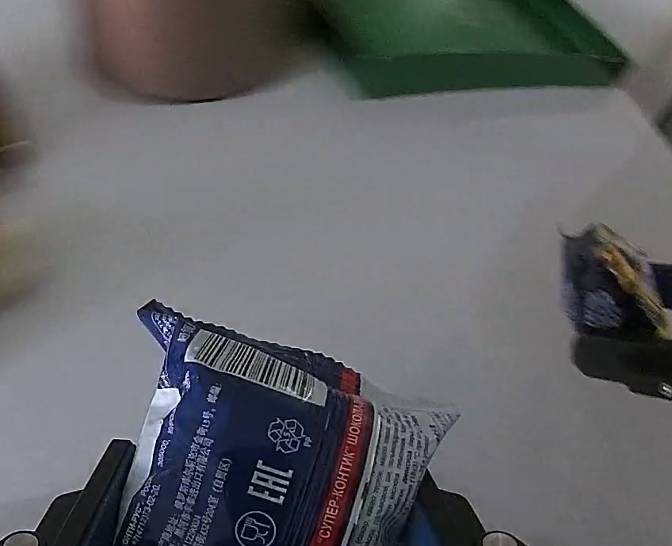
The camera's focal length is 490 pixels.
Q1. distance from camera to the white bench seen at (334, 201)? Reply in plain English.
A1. Somewhere near 23.2 centimetres.

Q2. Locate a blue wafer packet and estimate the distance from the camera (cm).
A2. (254, 494), 8.1 centimetres

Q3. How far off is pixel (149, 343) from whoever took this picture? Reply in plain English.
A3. Pixel (149, 343) sits about 17.8 centimetres away.

